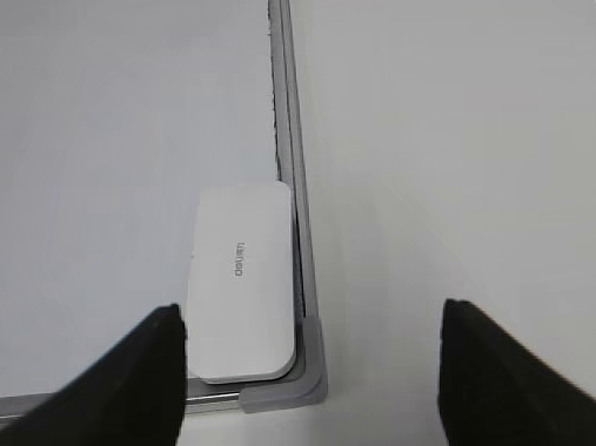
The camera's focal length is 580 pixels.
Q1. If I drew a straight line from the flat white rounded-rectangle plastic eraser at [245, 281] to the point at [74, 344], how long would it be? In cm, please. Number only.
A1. 11.4

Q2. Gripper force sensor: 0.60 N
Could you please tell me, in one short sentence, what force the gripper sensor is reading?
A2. The gripper force sensor reads 0.60 N.

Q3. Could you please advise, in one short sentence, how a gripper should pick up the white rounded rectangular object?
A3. Grip it gently across its two long sides and lift it straight up.

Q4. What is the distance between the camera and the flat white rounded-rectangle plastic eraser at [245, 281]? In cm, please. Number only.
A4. 32.6

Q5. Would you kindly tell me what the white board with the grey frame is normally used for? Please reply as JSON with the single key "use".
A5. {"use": "writing and drawing with erasable markers"}

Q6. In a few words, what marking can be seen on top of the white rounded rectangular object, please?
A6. Small dark brand lettering

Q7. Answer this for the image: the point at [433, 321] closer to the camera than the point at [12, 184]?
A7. Yes

